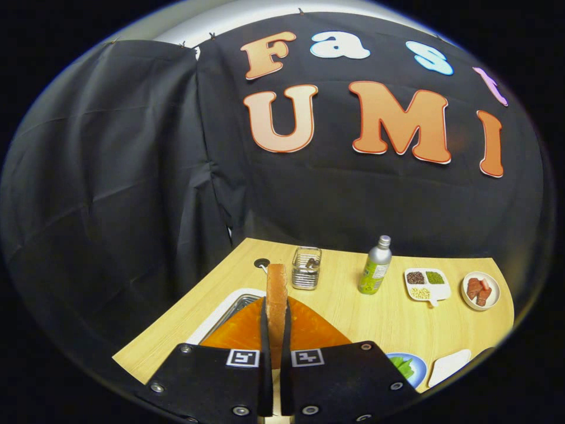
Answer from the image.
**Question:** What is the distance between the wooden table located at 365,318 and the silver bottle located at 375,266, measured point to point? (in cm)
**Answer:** Around 15.5 cm

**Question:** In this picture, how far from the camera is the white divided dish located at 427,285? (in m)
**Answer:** Around 0.417 m

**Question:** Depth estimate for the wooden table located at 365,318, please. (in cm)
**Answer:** Around 37.7 cm

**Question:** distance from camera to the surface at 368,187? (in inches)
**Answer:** Around 25.8 in

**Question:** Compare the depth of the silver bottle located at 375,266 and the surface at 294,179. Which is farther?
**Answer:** The surface at 294,179

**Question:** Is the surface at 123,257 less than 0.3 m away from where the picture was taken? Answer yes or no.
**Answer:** No

